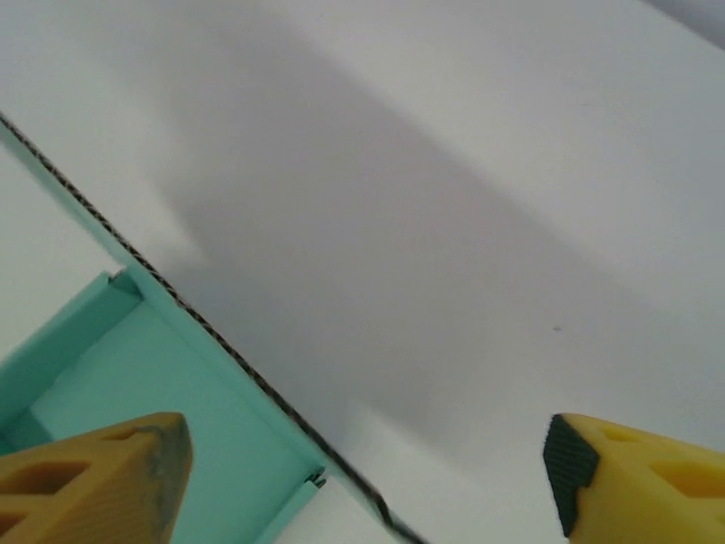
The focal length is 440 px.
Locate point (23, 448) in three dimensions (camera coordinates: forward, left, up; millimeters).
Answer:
(233, 182, -94)

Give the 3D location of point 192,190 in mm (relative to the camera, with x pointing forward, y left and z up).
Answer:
(278, 109, 51)

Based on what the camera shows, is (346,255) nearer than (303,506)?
No

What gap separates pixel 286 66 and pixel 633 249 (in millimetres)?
258

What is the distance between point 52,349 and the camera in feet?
0.785

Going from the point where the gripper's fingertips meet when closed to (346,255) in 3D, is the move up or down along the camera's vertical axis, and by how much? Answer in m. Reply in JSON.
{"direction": "up", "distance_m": 0.045}

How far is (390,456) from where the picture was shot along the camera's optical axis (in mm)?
235

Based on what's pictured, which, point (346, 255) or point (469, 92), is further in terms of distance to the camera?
point (469, 92)

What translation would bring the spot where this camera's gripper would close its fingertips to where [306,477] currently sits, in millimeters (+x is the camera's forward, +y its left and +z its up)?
(138, 32, -73)

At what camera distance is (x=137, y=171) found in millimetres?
281

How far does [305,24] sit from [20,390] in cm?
29.1

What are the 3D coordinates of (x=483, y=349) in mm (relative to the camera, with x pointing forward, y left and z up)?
(252, -67, -44)

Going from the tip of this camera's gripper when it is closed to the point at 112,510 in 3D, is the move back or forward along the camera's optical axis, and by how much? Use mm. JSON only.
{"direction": "back", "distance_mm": 25}

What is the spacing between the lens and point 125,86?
0.983 feet

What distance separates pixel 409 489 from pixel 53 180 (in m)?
0.285

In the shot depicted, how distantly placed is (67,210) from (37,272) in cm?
4.2

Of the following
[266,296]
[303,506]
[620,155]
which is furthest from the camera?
[620,155]

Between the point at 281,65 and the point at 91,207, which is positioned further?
the point at 281,65

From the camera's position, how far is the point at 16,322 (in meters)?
0.253

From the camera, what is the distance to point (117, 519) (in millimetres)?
70

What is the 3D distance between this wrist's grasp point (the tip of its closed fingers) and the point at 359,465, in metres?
0.155

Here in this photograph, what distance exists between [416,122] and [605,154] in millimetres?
126

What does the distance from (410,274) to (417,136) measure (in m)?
0.095

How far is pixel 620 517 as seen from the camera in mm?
68

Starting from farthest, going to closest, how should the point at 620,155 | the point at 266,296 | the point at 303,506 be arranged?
1. the point at 620,155
2. the point at 266,296
3. the point at 303,506

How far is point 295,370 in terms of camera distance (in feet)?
0.812

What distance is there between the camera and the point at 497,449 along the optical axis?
23.7 centimetres
